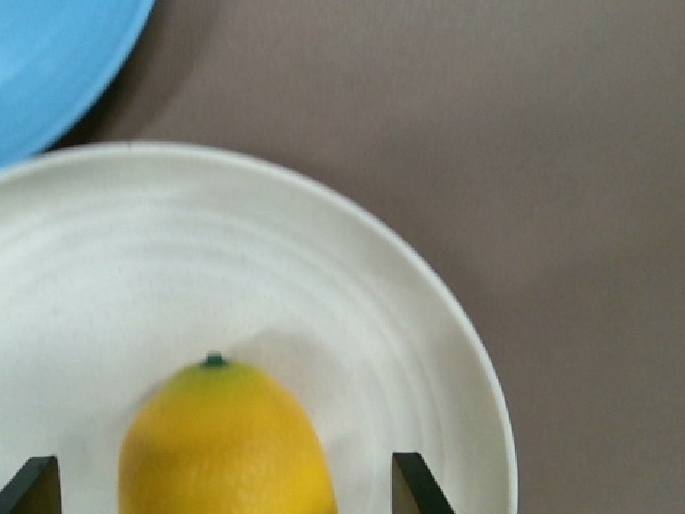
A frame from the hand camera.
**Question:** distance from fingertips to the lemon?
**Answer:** 2.3 cm

